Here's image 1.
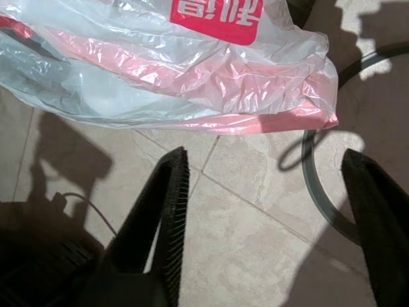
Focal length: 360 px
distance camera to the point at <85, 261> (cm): 60.3
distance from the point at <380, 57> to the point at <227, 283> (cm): 38.3
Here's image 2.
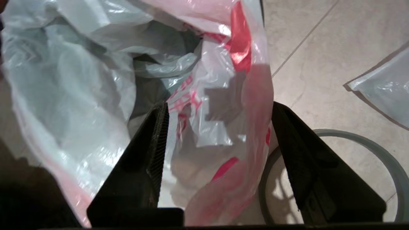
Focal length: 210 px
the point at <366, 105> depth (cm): 37.9
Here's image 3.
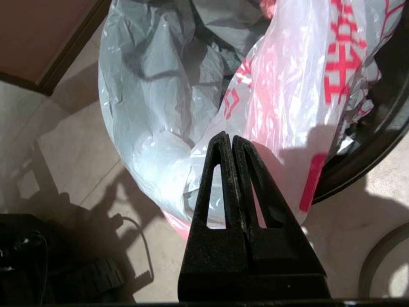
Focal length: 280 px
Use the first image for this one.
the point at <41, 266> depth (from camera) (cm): 56.1
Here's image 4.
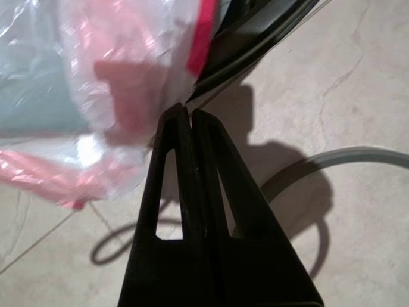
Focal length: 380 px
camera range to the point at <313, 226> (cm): 39.3
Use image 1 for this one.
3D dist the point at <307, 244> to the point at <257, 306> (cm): 13.8
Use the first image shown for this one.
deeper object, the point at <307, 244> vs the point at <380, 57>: point at <307, 244>
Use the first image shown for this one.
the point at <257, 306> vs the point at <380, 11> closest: point at <380, 11>
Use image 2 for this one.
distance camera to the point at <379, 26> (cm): 37.7
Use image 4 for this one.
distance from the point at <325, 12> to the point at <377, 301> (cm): 28.2
